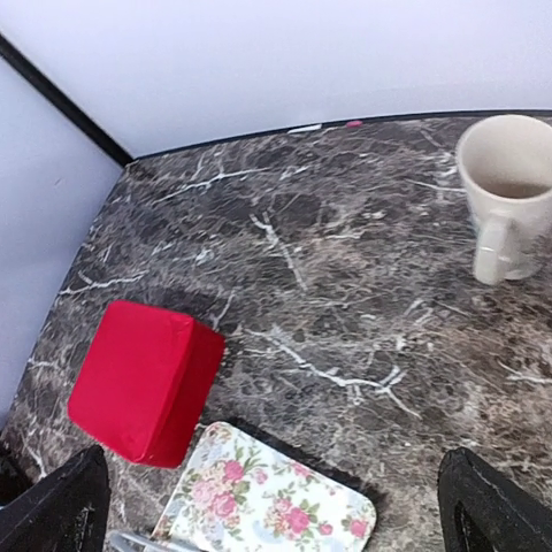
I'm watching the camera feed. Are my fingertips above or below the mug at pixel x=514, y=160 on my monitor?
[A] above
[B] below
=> [B]
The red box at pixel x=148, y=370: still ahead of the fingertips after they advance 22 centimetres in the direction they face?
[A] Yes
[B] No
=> [A]
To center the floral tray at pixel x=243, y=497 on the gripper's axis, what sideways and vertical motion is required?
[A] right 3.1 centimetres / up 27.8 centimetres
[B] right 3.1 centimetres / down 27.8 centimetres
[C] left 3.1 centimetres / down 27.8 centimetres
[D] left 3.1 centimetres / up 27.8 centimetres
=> [C]
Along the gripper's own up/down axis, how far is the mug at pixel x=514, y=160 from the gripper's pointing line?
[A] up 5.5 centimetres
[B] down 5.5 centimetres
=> [A]
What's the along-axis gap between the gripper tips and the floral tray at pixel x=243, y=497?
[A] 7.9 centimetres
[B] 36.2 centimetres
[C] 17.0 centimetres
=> [C]
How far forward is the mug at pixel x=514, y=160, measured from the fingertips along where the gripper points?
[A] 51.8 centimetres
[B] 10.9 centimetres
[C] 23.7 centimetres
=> [C]
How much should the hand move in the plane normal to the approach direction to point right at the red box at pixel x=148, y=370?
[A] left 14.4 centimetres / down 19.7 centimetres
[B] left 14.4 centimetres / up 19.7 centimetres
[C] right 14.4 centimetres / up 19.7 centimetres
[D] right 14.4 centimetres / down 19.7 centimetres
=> [A]
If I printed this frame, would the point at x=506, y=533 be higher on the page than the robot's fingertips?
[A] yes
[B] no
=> [B]
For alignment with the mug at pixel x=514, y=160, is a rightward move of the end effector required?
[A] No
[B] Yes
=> [B]
